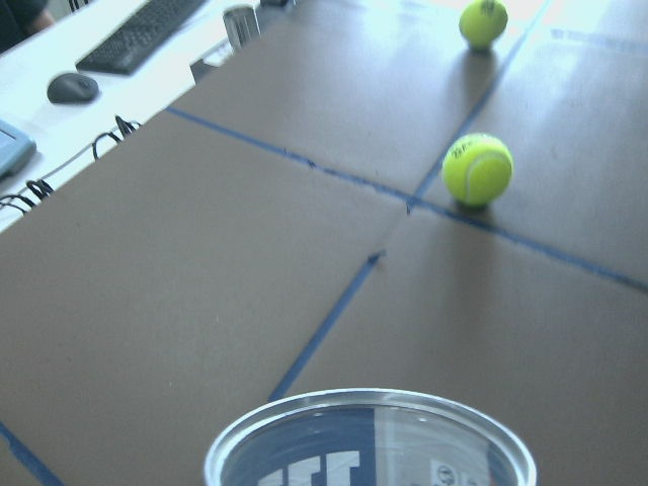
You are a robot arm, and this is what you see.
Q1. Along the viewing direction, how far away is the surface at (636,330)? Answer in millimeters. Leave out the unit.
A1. 391

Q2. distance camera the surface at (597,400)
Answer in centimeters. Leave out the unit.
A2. 35.8

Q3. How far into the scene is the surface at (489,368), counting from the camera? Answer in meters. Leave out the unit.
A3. 0.384

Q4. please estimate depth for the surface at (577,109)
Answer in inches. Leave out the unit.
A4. 23.3

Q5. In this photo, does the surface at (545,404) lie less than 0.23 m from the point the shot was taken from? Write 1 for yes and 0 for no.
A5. 0

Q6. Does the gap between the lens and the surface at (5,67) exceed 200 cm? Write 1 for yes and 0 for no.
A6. 0

